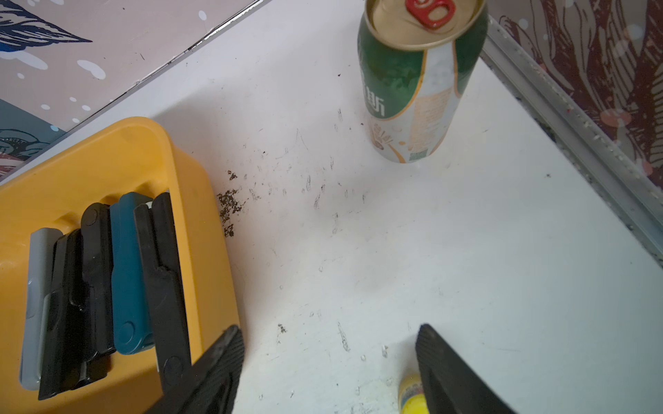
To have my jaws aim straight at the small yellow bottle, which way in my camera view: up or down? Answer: down
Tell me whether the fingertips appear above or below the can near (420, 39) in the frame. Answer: below
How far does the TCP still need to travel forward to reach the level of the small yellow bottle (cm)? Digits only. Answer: 2.5
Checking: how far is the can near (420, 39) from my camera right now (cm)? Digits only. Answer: 10.7
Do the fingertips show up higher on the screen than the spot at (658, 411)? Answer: yes
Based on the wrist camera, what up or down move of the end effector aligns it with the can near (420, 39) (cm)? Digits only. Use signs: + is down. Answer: -10.3
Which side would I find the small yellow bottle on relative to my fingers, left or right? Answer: right
